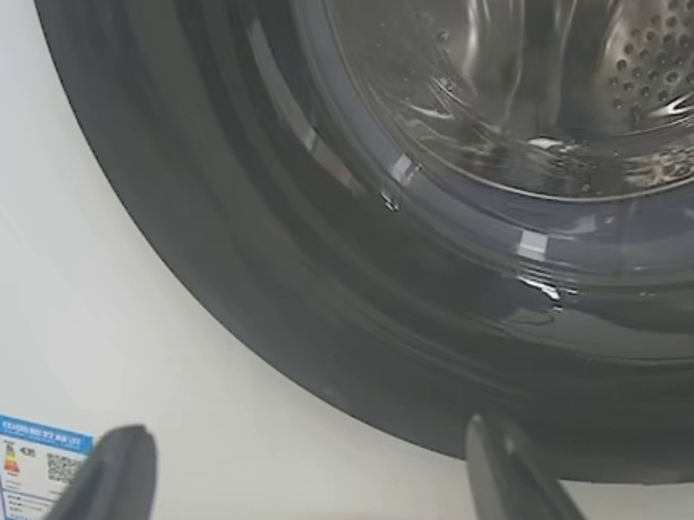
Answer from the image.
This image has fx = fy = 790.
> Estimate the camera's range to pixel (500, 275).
Close to 38.7 centimeters.
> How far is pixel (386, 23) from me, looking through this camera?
Close to 35.9 centimeters.
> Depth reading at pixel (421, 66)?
Maybe 37.1 centimeters.
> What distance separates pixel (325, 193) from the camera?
36.6 centimeters, roughly.
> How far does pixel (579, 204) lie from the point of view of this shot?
About 39.1 centimeters.
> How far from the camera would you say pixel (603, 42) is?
36.3 centimeters from the camera.
